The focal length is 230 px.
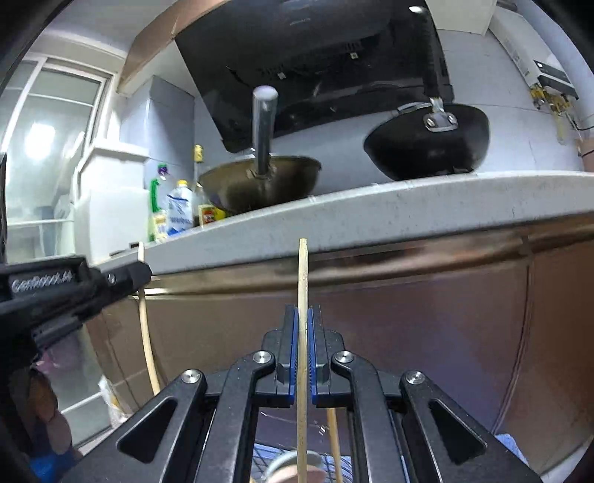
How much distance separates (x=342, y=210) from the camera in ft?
0.62

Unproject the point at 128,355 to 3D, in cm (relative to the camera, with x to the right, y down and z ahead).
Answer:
(-41.2, 24.1, 38.2)

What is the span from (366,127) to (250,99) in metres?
0.42

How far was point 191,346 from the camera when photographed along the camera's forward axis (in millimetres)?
285

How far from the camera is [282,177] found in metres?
0.47

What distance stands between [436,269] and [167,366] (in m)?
0.43

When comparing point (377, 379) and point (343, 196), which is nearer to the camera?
point (377, 379)

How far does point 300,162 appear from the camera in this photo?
471mm

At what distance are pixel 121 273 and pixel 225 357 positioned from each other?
0.20 metres

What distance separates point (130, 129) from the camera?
67.4 centimetres

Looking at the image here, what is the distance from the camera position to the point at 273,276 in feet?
0.74

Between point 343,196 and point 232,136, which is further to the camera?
point 232,136

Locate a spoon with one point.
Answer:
(293, 470)

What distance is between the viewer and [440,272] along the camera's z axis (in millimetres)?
176

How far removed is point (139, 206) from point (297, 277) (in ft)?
2.05

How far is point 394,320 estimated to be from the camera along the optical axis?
0.633ft

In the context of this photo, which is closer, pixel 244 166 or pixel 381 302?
pixel 381 302

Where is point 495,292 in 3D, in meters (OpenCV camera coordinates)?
(0.183, 0.037, 0.157)
